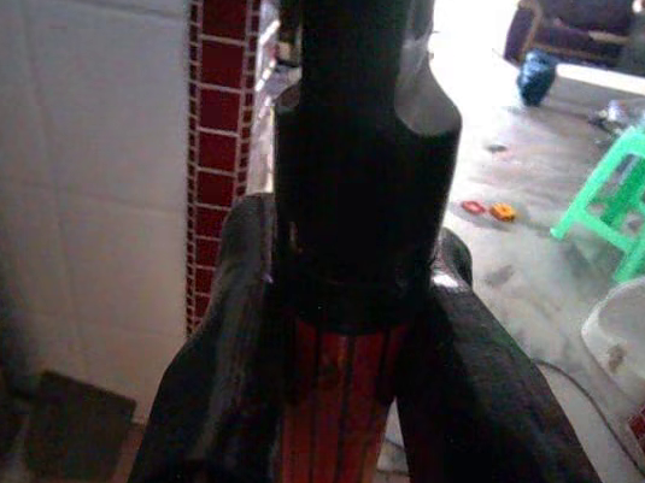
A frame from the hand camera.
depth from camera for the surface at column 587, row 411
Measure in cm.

107.0

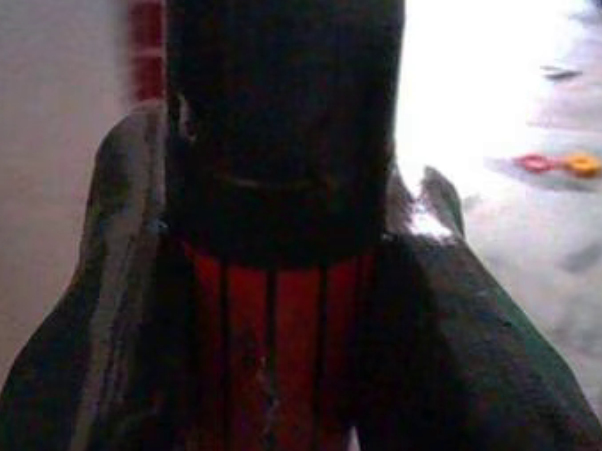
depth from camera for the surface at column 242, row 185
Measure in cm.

6.5

